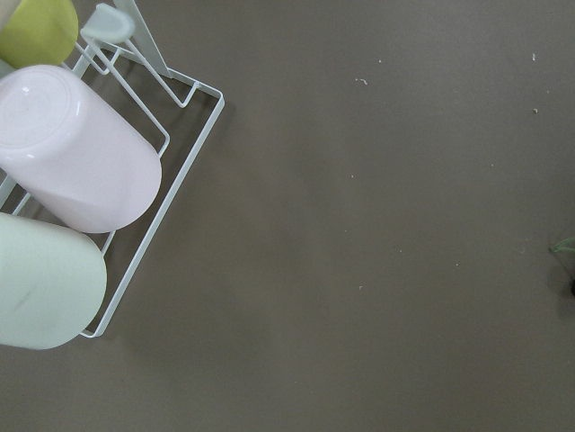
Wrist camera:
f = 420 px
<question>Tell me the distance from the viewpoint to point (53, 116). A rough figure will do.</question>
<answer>Close to 8 inches.</answer>
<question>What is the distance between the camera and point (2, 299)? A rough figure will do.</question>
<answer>Its depth is about 8 inches.</answer>
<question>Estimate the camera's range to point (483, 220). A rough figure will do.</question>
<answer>Estimated at 14 inches.</answer>
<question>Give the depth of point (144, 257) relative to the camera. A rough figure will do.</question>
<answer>Roughly 14 inches.</answer>
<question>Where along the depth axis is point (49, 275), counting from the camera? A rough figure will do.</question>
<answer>Estimated at 9 inches.</answer>
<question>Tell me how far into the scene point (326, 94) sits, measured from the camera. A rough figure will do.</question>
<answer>I'd say 15 inches.</answer>
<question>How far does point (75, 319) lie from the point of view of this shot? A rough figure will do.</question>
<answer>Somewhere near 10 inches.</answer>
